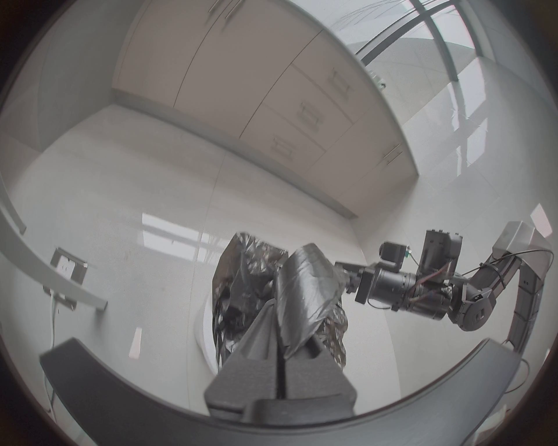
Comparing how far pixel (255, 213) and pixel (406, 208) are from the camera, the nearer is pixel (255, 213).
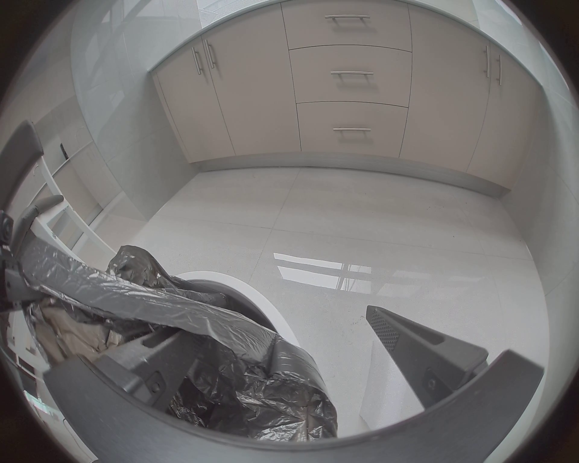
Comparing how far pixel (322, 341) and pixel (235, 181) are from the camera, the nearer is pixel (322, 341).
